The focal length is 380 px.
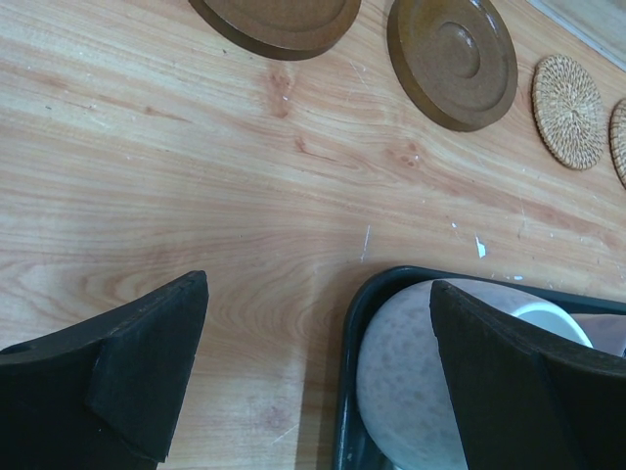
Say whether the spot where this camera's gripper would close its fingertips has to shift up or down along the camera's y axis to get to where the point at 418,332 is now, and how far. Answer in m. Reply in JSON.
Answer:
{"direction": "down", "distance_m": 0.020}

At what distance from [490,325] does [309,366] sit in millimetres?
119

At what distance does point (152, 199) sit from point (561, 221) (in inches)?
11.88

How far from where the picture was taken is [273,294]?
0.192 m

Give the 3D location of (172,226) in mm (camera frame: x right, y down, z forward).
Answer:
(-67, -5, 174)

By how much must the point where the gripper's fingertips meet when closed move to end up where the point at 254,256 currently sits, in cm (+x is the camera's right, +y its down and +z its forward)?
(-3.1, -1.0, 4.0)

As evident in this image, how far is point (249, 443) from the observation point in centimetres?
17.9

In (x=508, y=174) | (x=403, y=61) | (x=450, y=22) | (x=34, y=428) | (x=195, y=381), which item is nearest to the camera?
(x=34, y=428)

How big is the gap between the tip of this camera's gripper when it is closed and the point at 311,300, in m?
0.053

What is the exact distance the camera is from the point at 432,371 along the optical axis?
0.143 meters

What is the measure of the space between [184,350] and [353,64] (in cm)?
18.7

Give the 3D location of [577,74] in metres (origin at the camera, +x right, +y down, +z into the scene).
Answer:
(0.224, -0.142, 0.327)

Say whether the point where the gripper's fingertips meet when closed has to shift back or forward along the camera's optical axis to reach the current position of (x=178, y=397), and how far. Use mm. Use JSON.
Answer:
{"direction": "back", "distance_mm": 27}

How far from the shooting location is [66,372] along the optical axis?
6.7 centimetres

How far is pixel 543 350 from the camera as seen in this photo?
0.263ft

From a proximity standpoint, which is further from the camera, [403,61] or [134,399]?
[403,61]

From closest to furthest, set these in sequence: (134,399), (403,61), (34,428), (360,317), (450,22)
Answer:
(34,428) → (134,399) → (360,317) → (403,61) → (450,22)

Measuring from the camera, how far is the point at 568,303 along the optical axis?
26.2 cm

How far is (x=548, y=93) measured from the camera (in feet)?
0.995

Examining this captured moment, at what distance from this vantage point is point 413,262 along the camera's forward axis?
9.17 inches

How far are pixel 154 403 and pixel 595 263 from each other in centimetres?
35.2

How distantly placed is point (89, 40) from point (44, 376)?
0.531ft

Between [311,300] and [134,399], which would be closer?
[134,399]

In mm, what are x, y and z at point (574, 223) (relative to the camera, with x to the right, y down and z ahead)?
(211, -12, 311)

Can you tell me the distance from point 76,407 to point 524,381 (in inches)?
3.52

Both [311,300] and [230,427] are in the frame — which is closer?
[230,427]

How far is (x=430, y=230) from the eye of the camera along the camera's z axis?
0.242 m
